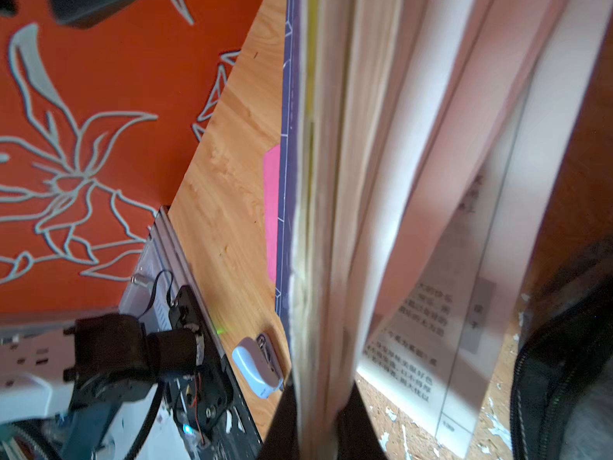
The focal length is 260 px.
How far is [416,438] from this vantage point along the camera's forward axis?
19.9cm

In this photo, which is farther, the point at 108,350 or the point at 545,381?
the point at 108,350

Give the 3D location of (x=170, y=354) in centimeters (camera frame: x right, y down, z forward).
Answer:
(-17.7, 15.3, 35.8)

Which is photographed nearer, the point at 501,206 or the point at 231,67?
the point at 501,206

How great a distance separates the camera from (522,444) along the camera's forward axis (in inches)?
4.92

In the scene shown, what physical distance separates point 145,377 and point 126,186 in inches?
14.23

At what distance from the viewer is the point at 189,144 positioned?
54.9 centimetres

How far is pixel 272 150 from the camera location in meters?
0.349

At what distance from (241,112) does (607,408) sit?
0.468 metres

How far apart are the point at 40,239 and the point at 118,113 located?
0.262 metres

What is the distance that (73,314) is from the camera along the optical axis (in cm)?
61.3

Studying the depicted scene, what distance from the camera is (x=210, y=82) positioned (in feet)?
1.653

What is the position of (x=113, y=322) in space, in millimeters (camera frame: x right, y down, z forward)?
(-229, 104, 329)

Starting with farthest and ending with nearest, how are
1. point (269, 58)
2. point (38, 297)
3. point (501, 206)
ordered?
point (38, 297), point (269, 58), point (501, 206)

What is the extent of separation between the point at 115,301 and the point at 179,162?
36.6cm

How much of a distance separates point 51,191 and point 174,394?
381 millimetres

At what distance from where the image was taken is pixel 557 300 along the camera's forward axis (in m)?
0.112

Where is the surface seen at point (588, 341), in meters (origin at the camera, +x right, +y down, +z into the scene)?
(0.117, 0.043, 0.102)

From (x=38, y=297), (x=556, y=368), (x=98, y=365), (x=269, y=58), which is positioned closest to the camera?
(x=556, y=368)

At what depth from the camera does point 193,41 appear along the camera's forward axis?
45.6 cm

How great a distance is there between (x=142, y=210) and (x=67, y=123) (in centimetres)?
19.0

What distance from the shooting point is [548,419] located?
0.112 meters
